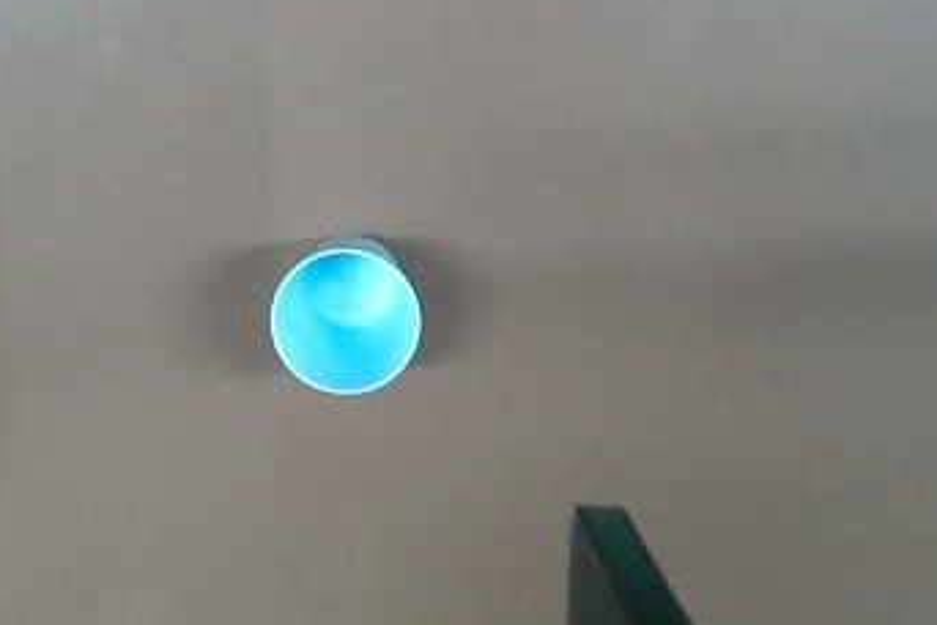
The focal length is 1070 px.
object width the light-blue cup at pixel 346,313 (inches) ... 3
